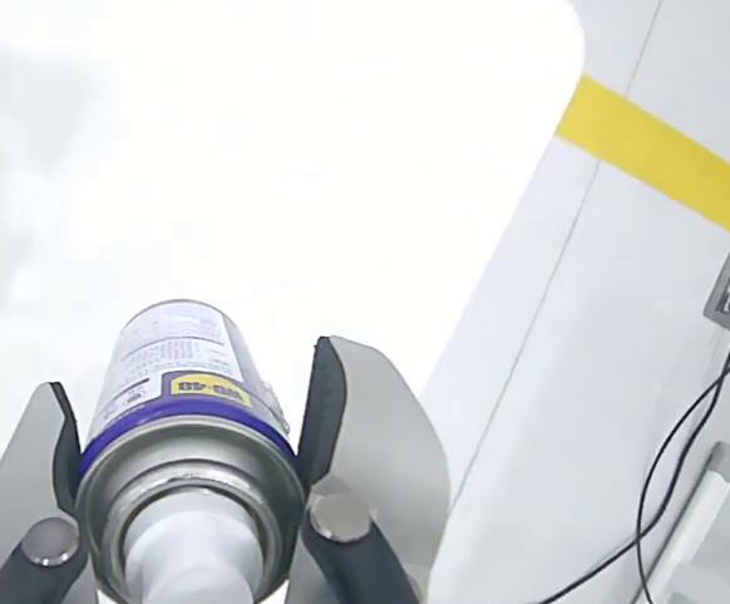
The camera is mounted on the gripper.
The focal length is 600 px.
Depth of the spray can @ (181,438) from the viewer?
9.3 cm
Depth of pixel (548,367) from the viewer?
108.8 cm
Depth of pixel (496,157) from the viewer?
31.6 cm
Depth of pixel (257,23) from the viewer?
26.4 cm
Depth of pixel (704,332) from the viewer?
122.6 cm
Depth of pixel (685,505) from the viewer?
122.8 cm
